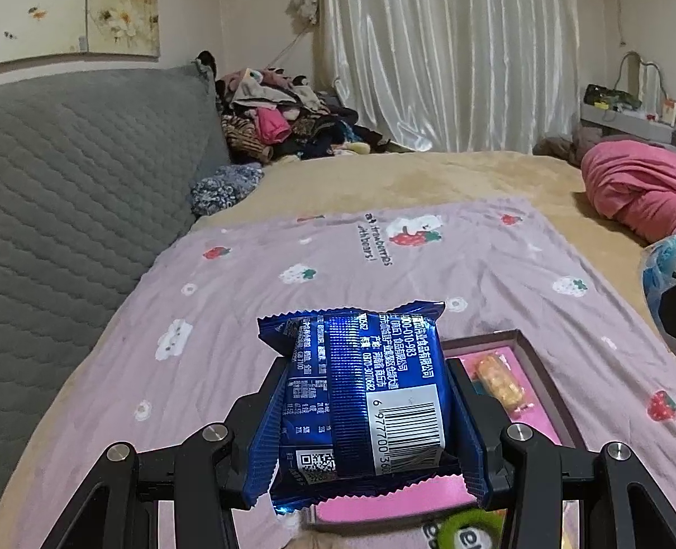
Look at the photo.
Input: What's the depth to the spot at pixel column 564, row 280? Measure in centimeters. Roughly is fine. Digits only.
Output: 55
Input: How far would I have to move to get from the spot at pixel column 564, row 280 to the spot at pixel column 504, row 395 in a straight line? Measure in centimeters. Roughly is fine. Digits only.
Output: 33
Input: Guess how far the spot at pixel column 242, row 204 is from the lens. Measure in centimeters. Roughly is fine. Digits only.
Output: 115
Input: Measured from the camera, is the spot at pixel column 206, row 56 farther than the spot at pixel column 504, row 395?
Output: yes
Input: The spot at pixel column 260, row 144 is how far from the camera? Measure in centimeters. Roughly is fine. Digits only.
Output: 157
